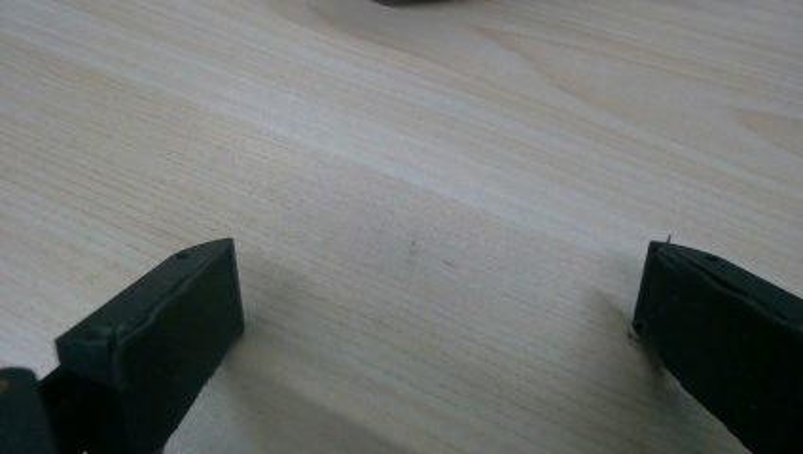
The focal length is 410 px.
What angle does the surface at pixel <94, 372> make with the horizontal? 39 deg
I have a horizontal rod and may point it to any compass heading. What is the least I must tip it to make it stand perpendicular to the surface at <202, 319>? 6 deg
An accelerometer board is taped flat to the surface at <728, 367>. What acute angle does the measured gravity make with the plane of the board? 5 deg
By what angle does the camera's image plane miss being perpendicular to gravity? 27 deg
